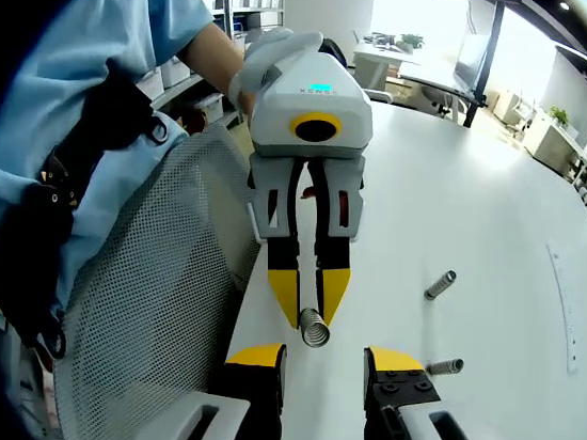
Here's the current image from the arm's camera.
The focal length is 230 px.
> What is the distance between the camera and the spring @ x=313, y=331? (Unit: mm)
roughly 122mm
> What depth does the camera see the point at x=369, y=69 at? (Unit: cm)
roughly 183cm
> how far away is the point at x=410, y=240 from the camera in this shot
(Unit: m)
roughly 0.29m
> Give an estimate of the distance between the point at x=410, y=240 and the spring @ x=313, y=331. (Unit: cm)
roughly 23cm
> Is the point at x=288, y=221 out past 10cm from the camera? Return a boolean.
true
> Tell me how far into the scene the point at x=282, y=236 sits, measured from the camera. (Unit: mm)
roughly 154mm
